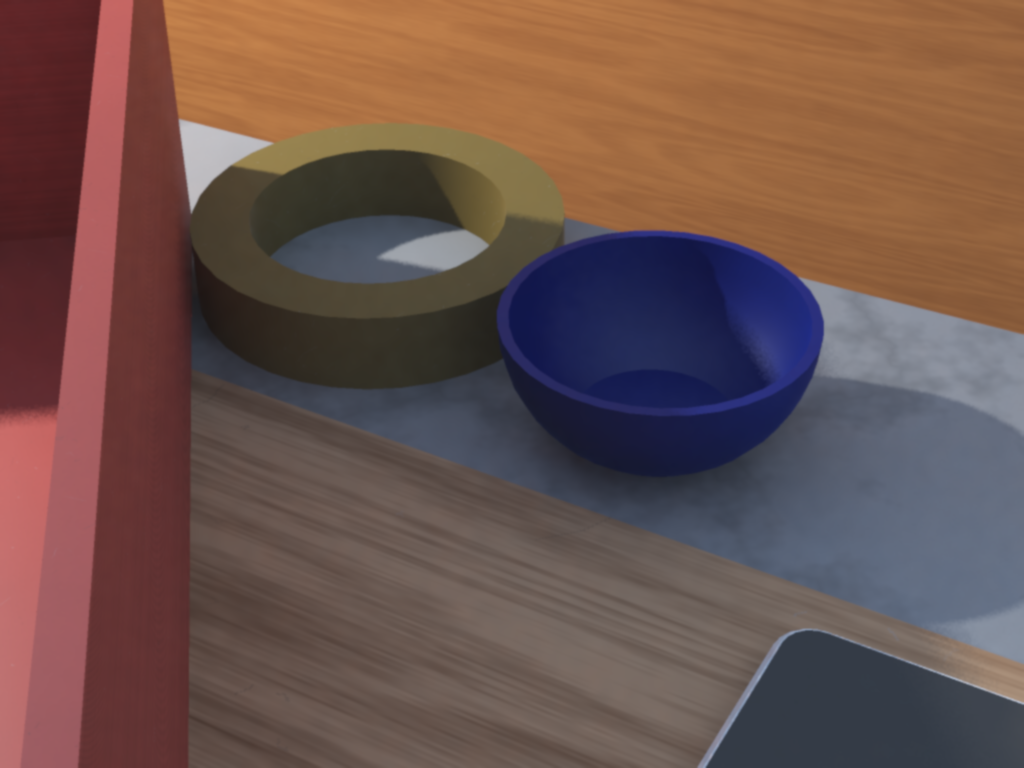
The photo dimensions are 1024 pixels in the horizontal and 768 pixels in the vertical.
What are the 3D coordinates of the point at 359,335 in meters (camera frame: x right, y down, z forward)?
(-0.042, -0.013, 0.488)

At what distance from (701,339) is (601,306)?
0.029m

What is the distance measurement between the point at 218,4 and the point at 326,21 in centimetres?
6.1

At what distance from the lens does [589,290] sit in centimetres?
49.5

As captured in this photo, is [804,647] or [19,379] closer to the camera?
[804,647]

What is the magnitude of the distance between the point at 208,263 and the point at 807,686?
8.40 inches

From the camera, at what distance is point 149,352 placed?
38.4cm

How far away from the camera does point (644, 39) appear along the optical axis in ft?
2.500

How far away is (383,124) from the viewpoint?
57.2 centimetres

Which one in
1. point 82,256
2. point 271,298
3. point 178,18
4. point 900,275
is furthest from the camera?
point 178,18

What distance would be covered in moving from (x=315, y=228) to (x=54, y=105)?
0.088 meters

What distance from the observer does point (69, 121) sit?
535mm

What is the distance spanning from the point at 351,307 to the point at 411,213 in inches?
3.58

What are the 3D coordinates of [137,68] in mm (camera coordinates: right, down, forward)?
(-87, -74, 417)

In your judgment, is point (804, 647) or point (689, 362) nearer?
point (804, 647)

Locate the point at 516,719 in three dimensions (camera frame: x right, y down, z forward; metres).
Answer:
(0.001, 0.075, 0.399)

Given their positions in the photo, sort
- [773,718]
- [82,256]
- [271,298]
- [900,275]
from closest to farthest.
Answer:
[82,256], [773,718], [271,298], [900,275]

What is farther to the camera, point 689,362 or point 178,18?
point 178,18

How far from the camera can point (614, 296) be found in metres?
0.498

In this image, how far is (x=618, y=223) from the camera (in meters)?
0.822

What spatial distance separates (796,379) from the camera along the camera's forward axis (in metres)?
0.439

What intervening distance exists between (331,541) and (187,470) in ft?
0.144

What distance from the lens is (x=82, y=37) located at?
520 millimetres
